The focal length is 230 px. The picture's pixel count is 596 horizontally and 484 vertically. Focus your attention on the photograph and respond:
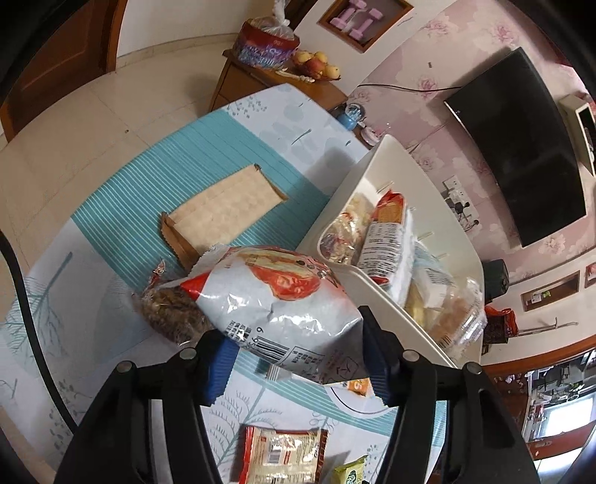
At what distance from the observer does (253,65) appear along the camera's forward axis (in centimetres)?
62.9

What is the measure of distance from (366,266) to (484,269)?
5.177 ft

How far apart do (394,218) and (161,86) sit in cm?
156.7

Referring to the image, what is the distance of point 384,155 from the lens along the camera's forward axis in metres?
0.30

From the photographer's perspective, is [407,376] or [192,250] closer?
[407,376]

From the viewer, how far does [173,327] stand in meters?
0.14

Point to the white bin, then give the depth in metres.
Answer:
(397, 324), 0.164 metres

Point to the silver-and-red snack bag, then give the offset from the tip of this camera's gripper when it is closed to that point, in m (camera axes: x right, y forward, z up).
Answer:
[276,302], offset (-0.007, -0.047, 0.016)

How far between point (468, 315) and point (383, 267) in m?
0.17

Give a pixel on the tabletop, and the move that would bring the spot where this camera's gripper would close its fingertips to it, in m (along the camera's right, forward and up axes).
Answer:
[112, 209], offset (-0.158, 0.018, 0.072)

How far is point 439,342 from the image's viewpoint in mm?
237

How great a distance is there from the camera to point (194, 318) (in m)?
0.14

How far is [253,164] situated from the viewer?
0.23 metres

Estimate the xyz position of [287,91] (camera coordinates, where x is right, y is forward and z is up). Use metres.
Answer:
(-0.015, 0.337, 0.290)

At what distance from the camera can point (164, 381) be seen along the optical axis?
0.06 m

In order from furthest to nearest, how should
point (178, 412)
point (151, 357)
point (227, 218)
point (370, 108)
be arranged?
point (370, 108), point (227, 218), point (151, 357), point (178, 412)

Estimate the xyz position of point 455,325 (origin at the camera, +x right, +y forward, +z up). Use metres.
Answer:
(0.207, 0.233, -0.096)

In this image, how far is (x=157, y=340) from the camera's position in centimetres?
13.9

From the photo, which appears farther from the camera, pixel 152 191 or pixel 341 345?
pixel 152 191

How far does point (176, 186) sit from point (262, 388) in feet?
0.64
